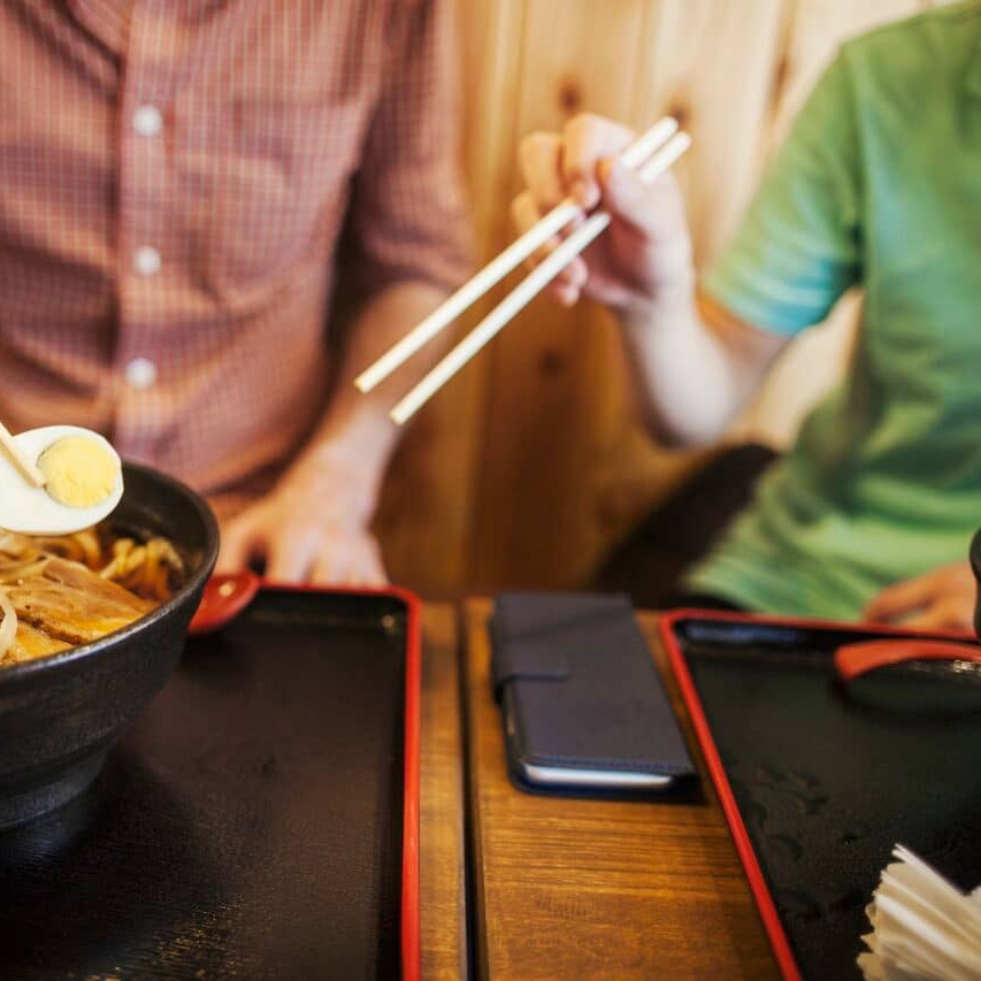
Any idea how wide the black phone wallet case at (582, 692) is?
Maybe 7.4cm.
